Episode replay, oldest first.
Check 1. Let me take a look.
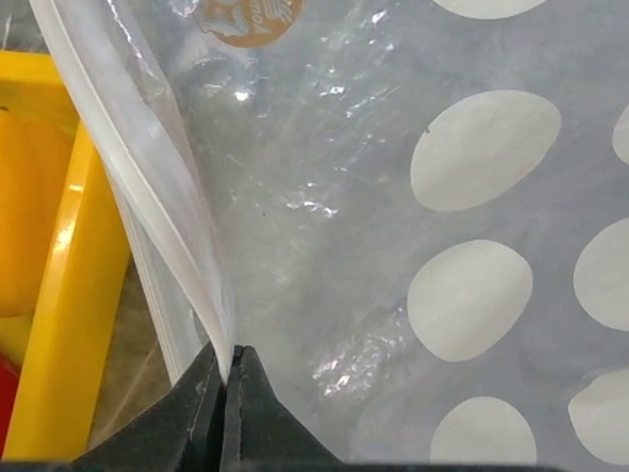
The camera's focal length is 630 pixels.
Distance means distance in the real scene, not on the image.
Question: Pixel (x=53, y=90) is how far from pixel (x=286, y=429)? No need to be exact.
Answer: 199mm

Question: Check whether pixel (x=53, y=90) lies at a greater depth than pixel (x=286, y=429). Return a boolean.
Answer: True

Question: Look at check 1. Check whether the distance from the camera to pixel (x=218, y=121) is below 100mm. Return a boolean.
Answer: False

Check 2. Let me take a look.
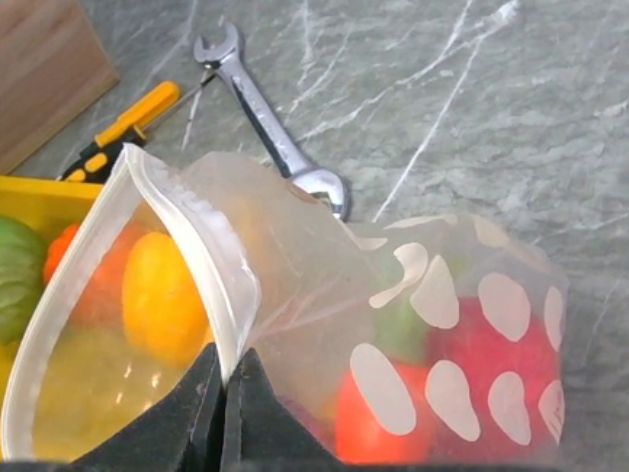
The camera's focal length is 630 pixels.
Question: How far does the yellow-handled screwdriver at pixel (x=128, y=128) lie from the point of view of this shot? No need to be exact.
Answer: 510mm

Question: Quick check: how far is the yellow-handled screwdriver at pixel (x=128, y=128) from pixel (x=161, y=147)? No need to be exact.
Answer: 33mm

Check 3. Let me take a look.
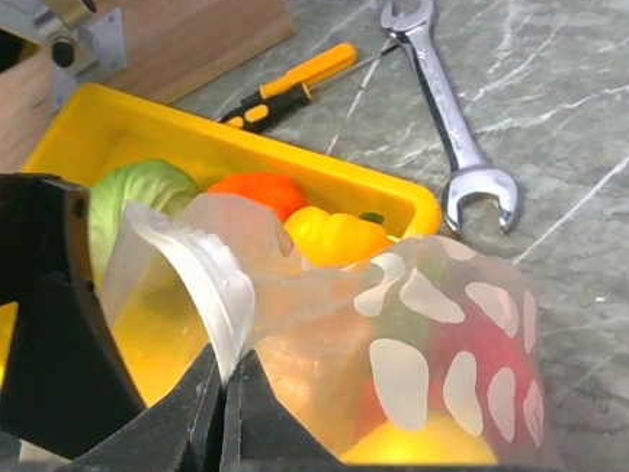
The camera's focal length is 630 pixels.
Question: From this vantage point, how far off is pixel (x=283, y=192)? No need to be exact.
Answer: 416mm

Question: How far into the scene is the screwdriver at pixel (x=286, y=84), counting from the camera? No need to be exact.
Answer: 512mm

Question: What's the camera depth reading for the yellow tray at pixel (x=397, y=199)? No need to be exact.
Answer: 368mm

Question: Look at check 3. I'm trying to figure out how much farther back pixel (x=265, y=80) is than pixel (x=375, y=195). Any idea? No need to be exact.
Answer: 169mm

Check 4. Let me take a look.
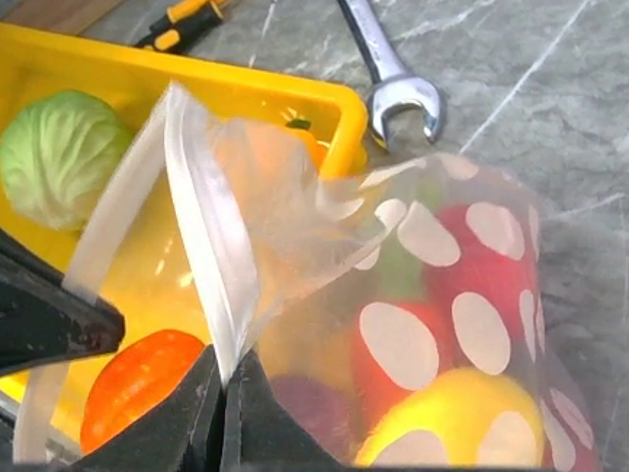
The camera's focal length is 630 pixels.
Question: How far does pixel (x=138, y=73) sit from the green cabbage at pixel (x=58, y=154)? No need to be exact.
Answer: 80mm

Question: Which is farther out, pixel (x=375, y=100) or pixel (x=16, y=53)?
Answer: Pixel (x=16, y=53)

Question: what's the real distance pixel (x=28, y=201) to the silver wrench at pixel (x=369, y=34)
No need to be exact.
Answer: 253mm

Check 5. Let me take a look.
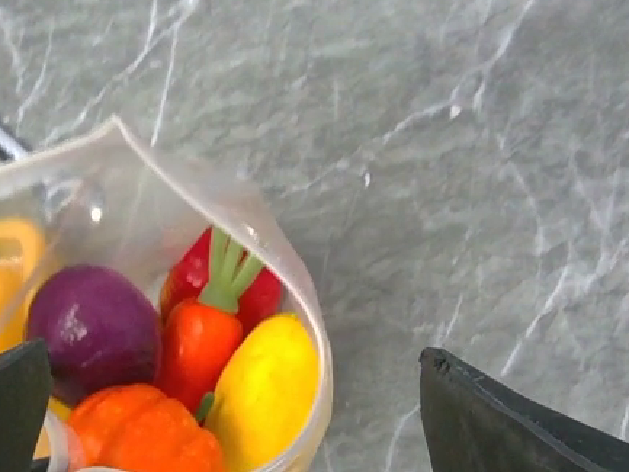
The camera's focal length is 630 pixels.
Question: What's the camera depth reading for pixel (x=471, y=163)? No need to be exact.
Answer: 437mm

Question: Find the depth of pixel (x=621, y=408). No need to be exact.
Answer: 411mm

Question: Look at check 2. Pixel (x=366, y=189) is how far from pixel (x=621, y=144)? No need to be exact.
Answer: 148mm

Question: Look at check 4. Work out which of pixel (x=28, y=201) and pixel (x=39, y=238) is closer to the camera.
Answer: Pixel (x=28, y=201)

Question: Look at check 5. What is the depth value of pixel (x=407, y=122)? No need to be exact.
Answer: 443mm

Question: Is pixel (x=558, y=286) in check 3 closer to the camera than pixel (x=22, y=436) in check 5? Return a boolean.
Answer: False

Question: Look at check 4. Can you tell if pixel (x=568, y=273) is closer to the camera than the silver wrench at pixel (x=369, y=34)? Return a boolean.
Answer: True

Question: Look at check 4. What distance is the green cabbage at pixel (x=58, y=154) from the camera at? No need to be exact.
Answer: 405mm

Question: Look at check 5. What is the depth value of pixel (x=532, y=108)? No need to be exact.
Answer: 440mm

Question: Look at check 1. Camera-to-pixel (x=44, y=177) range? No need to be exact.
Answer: 242mm

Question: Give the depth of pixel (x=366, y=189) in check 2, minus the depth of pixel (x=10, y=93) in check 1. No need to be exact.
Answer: 169mm

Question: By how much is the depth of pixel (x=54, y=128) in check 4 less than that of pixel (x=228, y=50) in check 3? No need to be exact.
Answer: 167mm

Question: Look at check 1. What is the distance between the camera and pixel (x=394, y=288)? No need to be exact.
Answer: 251mm

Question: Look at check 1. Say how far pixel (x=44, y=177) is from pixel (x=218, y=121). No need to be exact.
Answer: 79mm

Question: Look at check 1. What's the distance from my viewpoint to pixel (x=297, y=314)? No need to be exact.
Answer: 260mm

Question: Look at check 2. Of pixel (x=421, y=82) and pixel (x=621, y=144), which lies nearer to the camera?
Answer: Pixel (x=621, y=144)

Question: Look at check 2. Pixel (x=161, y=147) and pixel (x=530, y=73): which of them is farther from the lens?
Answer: Pixel (x=161, y=147)

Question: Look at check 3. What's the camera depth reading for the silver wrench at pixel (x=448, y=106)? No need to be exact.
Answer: 450mm

